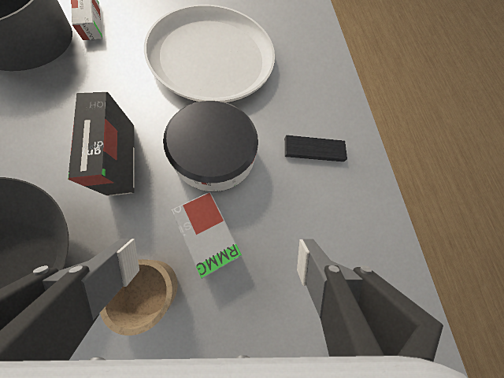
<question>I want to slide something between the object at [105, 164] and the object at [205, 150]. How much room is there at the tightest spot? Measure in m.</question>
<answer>0.037</answer>
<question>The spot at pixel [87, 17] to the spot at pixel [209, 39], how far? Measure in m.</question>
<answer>0.135</answer>
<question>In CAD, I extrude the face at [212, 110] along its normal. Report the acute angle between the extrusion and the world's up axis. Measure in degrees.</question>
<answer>0</answer>
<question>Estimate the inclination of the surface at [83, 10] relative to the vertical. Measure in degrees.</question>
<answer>90</answer>
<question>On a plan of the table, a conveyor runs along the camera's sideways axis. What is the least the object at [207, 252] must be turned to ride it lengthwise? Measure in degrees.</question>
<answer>61</answer>
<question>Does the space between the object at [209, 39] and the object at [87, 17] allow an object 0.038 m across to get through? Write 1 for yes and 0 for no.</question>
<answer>1</answer>
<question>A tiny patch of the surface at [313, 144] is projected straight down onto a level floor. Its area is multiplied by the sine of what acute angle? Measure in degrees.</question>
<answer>90</answer>
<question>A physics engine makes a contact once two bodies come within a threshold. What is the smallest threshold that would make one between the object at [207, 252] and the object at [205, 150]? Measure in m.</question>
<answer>0.005</answer>
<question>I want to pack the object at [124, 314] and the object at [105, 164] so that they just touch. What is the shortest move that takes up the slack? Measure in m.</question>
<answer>0.062</answer>
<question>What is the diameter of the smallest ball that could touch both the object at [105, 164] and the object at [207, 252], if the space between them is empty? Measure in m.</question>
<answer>0.046</answer>
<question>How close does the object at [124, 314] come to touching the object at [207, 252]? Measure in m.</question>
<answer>0.019</answer>
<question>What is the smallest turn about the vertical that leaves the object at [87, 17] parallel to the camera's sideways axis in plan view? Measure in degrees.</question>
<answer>74</answer>
